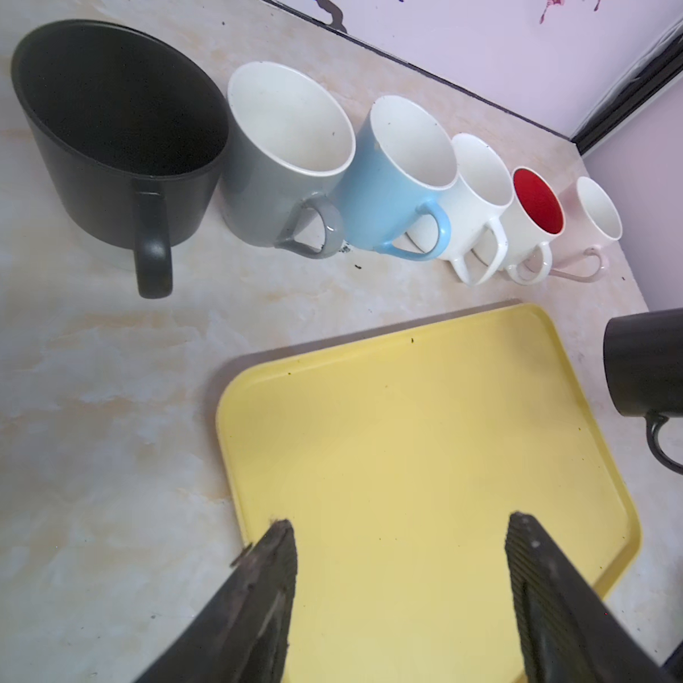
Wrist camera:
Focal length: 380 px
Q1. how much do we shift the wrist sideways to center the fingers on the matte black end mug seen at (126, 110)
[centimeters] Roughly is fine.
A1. Left 16cm

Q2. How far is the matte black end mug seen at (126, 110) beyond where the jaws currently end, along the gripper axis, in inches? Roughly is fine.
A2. Approx. 8in

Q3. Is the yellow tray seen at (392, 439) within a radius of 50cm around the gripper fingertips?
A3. Yes

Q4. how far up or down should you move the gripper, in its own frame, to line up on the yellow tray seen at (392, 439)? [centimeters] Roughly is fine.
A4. Down 12cm

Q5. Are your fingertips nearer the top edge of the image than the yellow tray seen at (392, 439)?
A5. No

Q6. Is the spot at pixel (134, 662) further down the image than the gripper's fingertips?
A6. Yes

